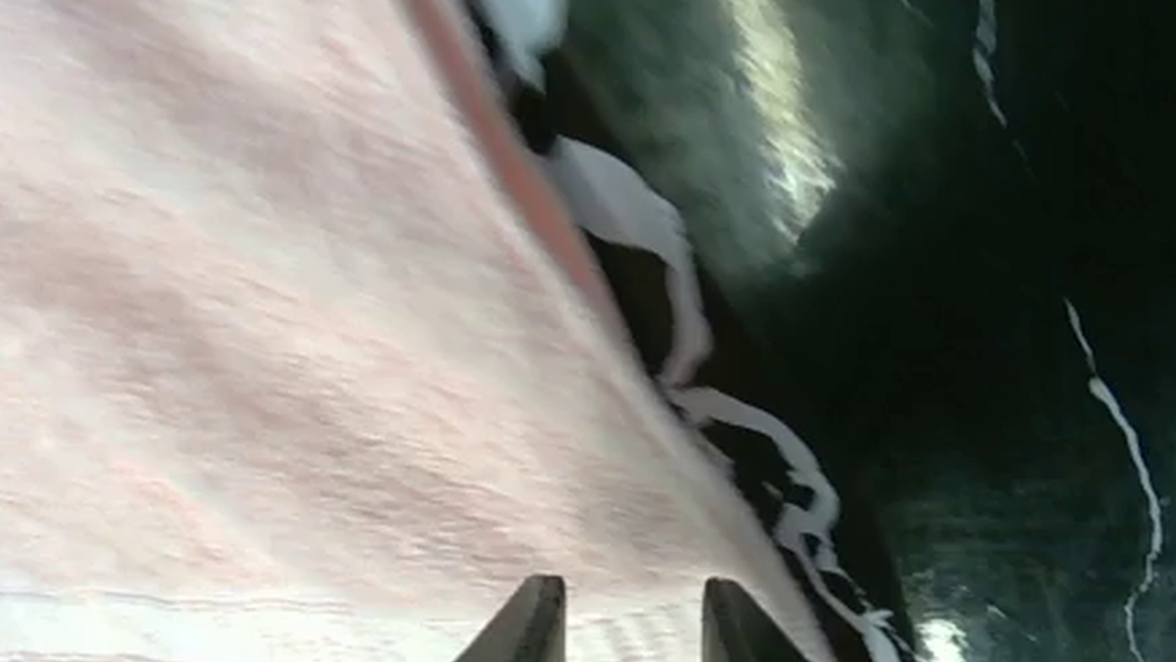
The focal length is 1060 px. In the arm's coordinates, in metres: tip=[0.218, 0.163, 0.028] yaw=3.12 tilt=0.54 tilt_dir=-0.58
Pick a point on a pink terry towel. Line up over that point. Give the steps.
Pink terry towel: at (205, 370)
Spot straight below the gripper: (687, 533)
Offset right in the picture ≈ -0.092 m
Offset up in the picture ≈ 0.010 m
Picture right, in the arm's axes = (cos(yaw), sin(yaw)) = (cos(3.12), sin(3.12)) = (-1.000, 0.022)
Picture up, in the arm's axes = (-sin(yaw), cos(yaw)) = (-0.022, -1.000)
Move = offset right * picture right + offset up * picture up = -0.092 * (-1.000, 0.022) + 0.010 * (-0.022, -1.000) = (0.092, -0.012) m
New position = tip + move = (0.218, 0.163) + (0.092, -0.012) = (0.310, 0.151) m
Distance to move = sqrt(0.092^2 + (-0.012)^2) = 0.093 m
Lined up already (within 0.02 m)? 0.093 >= 0.02, so no
